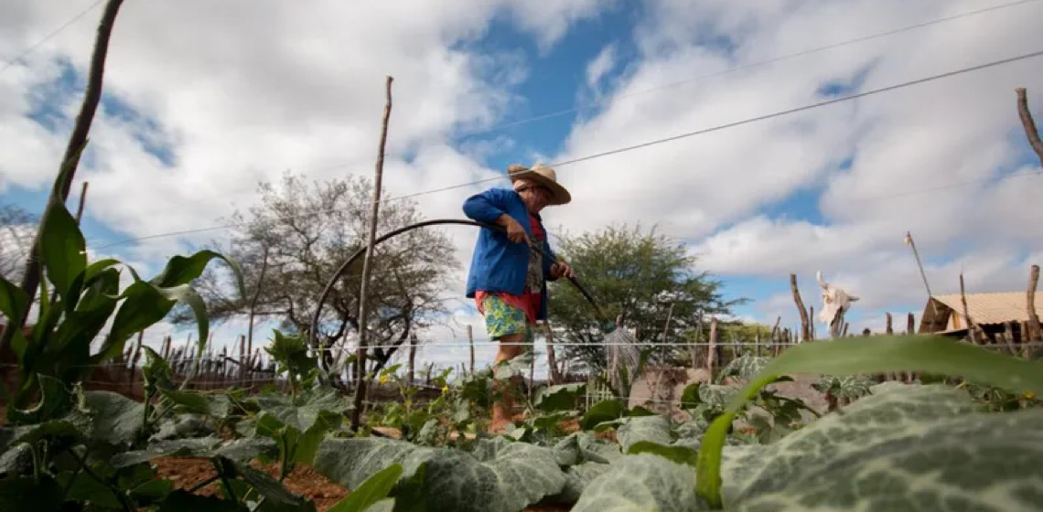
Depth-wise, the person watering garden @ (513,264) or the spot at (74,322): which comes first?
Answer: The spot at (74,322).
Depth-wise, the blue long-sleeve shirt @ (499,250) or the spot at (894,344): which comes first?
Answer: The spot at (894,344).
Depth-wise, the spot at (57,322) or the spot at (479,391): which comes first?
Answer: The spot at (57,322).
